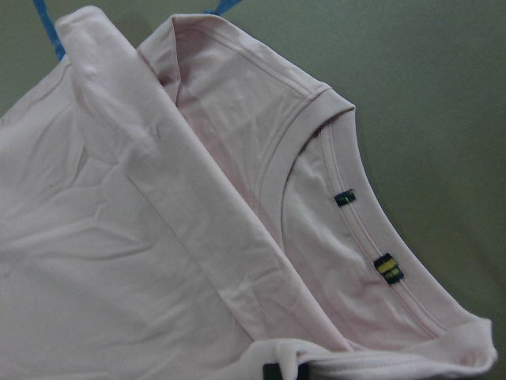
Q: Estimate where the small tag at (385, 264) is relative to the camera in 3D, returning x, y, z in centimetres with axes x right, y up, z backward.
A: (8.3, -4.8, -23.0)
